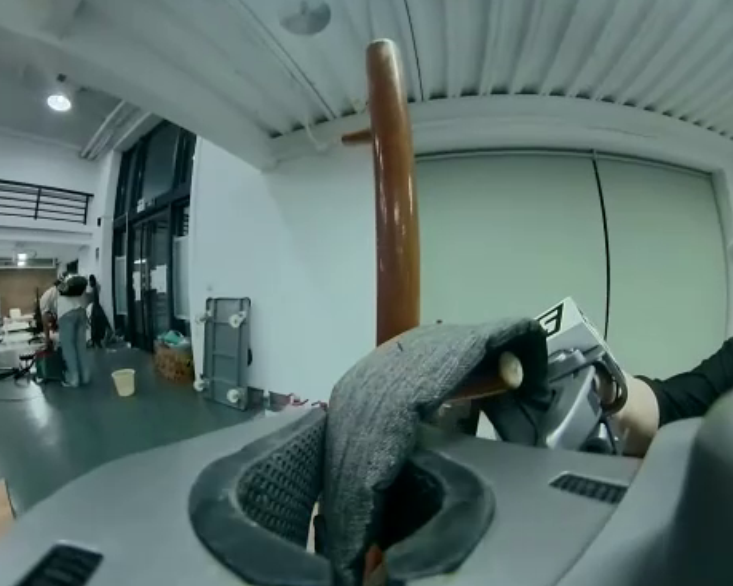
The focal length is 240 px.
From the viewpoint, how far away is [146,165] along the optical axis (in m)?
3.074

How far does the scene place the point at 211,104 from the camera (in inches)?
49.75

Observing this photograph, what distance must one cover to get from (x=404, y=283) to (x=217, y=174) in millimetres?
3005

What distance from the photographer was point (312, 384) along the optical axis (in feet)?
6.712

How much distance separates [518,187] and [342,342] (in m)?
1.927

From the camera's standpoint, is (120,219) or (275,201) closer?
(275,201)

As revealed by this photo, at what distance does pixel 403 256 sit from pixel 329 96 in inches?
79.50

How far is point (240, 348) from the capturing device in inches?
82.11

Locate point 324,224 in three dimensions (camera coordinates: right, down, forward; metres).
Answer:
(-0.341, -0.582, 1.965)

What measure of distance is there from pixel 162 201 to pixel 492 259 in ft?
14.787

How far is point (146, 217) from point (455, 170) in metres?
4.679

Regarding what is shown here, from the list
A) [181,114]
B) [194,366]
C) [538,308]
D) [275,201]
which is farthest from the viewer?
[194,366]

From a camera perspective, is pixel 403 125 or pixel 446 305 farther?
pixel 446 305

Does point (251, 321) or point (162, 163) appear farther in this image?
point (162, 163)

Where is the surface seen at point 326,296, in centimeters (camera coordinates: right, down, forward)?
(-33.1, 2.6, 198.6)

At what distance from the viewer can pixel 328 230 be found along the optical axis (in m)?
1.961

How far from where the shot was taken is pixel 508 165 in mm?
1759

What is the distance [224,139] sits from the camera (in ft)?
4.930

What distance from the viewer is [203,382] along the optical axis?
2.116 meters

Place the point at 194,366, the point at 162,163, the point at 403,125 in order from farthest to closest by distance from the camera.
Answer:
the point at 162,163, the point at 194,366, the point at 403,125

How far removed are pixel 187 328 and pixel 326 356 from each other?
235.9 centimetres

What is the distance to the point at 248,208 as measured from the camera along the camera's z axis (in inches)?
84.93

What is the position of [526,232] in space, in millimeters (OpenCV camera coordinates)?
(1280, -477, 1763)
